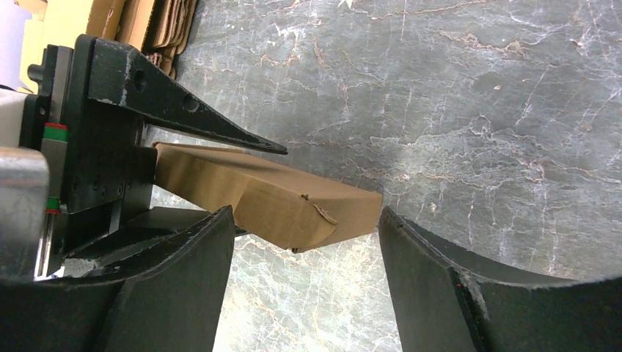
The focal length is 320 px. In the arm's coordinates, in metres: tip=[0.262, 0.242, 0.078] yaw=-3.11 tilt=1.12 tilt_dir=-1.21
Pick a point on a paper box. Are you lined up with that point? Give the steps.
Paper box: at (279, 202)
Where the gripper would land if lowered vertically: (306, 212)
Error right in the picture ≈ -0.005 m
Error up in the picture ≈ 0.004 m
Picture right, in the arm's axes = (cos(yaw), sin(yaw)) = (cos(-3.11), sin(-3.11)) = (-1.000, -0.032)
Picture up, in the arm's axes = (-sin(yaw), cos(yaw)) = (0.032, -1.000)
Move = error right × picture right + error up × picture up = -0.005 × (-1.000, -0.032) + 0.004 × (0.032, -1.000) = (0.005, -0.004) m
Target = tip + move = (0.262, 0.242) + (0.005, -0.004) = (0.267, 0.238) m
Length of the move = √(0.005² + (-0.004)²) = 0.006 m
Lined up (within 0.02 m)? 0.006 < 0.02, so yes
